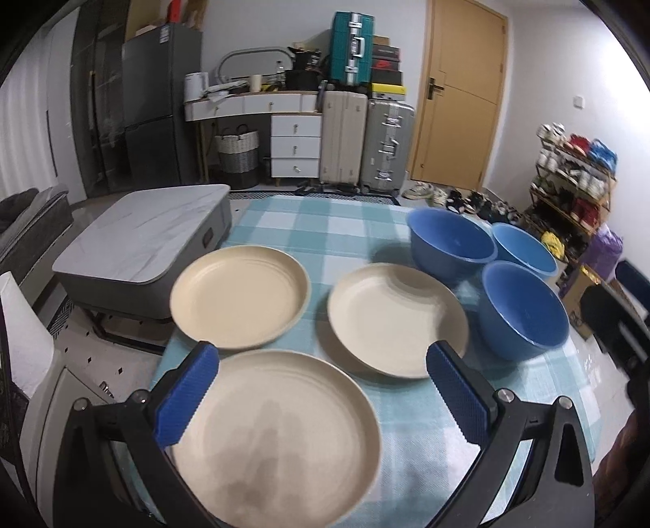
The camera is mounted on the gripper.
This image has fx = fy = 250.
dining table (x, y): <325, 223>
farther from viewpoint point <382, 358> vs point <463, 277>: point <463, 277>
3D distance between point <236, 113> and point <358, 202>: 136.8 centimetres
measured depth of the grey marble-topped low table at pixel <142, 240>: 59.4 centimetres
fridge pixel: <159, 110>
